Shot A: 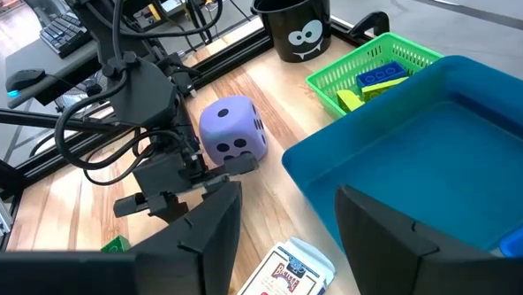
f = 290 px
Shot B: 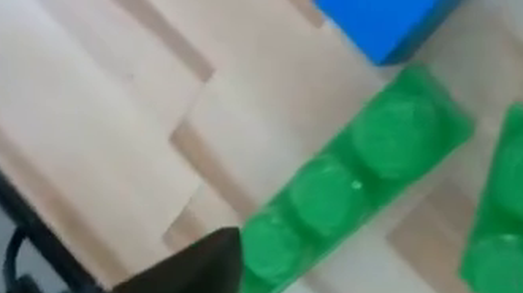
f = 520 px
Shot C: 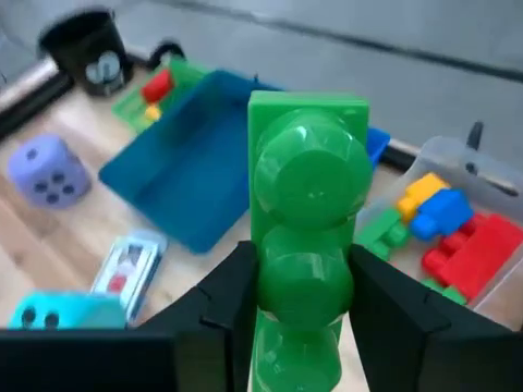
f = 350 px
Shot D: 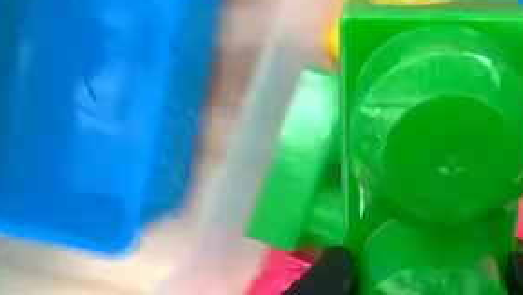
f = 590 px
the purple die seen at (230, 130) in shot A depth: 14.9 inches
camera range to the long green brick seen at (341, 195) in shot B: 6.5 inches
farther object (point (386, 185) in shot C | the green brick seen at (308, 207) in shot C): point (386, 185) in shot C
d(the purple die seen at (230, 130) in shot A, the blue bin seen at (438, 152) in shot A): 10.1 inches
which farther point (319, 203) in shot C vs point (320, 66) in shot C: point (320, 66) in shot C
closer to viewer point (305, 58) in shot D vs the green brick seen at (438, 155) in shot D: the green brick seen at (438, 155) in shot D
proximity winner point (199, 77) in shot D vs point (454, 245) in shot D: point (454, 245) in shot D
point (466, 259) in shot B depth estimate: 6.1 inches
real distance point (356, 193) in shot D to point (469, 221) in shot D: 0.8 inches
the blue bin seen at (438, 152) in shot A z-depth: 13.4 inches
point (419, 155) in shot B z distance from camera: 5.9 inches
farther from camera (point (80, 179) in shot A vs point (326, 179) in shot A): point (80, 179) in shot A
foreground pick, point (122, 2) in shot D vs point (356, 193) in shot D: point (356, 193) in shot D
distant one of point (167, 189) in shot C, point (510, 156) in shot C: point (510, 156) in shot C
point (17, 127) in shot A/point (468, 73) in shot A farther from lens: point (17, 127) in shot A
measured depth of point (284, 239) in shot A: 13.3 inches
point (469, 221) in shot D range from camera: 3.3 inches
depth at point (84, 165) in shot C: 23.7 inches
